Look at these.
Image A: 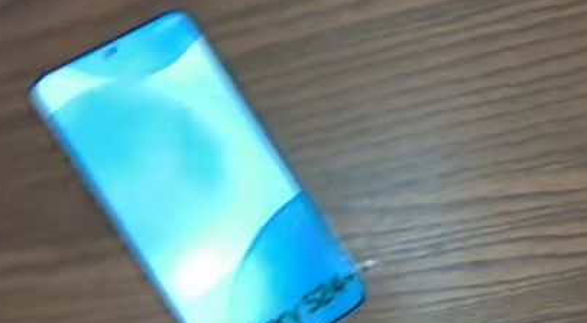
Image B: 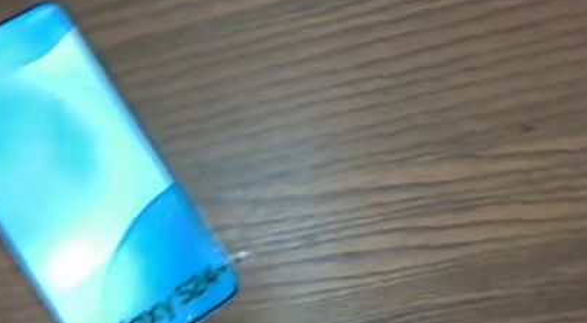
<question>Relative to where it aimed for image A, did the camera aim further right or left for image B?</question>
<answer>Right.</answer>
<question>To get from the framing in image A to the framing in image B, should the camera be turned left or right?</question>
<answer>Right.</answer>
